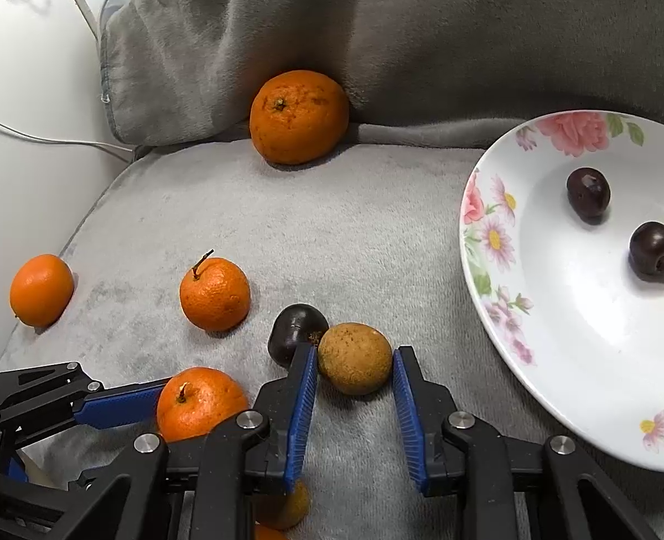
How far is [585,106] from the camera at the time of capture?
0.452ft

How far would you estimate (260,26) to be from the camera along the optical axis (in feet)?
0.60

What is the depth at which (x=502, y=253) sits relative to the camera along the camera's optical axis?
0.380 ft

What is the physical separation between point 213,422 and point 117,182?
1.220ft

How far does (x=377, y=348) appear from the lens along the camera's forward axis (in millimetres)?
115

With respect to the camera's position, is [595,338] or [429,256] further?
[429,256]

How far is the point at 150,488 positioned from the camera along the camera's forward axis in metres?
0.05

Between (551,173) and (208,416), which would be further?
(551,173)

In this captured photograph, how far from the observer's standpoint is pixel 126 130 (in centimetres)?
31.8

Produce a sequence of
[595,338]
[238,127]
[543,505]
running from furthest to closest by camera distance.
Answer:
[238,127] → [595,338] → [543,505]

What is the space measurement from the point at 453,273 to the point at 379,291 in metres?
0.03

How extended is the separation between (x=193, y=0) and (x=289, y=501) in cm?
30.4

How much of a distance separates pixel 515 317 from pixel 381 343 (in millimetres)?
47

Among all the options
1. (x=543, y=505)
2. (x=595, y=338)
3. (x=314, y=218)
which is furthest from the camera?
(x=314, y=218)

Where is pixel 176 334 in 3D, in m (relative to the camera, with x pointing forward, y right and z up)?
(0.177, -0.088, -0.036)

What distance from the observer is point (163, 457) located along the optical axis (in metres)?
0.06

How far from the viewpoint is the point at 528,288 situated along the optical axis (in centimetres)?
10.9

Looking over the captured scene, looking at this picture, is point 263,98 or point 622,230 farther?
point 263,98

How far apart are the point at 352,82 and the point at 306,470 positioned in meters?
0.23

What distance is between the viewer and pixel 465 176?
6.84 inches

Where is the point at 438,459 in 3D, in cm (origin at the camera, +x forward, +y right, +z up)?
(6.7, 2.4, -4.4)

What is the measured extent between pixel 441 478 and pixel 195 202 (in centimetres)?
25.5

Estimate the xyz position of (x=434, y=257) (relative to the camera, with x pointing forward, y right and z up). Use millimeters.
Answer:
(151, 46, 6)
